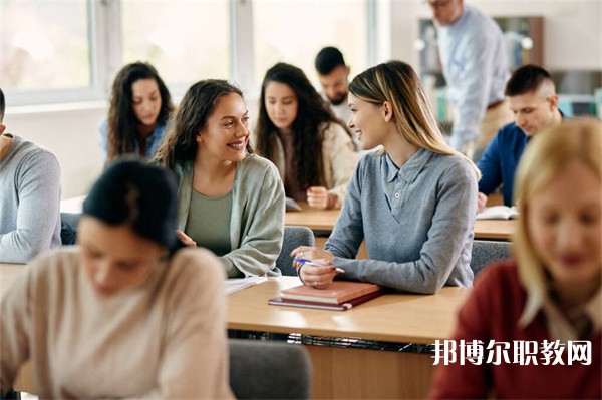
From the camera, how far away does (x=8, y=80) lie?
5578 mm

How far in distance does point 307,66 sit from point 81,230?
669 centimetres

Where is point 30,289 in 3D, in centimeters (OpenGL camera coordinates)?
(-49, -16, -177)

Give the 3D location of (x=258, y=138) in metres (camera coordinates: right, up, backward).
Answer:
(-0.21, 0.30, -4.82)

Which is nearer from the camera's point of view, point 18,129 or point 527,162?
point 527,162

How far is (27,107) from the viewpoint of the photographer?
5.64 metres

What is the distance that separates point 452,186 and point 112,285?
1.41 metres

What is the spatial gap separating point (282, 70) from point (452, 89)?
6.17ft

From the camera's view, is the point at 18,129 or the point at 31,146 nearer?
the point at 31,146

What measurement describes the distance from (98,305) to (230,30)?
19.1 feet

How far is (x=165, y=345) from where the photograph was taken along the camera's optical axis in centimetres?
170

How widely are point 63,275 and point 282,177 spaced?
301cm

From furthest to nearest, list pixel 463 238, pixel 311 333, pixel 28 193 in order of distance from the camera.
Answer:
pixel 28 193 → pixel 463 238 → pixel 311 333

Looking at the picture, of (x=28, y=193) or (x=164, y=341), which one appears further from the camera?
(x=28, y=193)

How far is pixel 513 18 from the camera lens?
7.94 meters

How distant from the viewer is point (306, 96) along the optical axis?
15.6 feet

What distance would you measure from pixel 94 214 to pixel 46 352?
331 mm

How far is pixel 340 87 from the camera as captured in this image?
19.0 feet

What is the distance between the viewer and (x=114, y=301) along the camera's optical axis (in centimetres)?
172

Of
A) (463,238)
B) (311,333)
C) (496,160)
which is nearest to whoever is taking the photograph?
(311,333)

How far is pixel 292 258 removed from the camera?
335 cm

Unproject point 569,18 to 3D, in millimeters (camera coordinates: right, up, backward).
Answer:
(2172, 1470, -7859)

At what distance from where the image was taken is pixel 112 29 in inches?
245
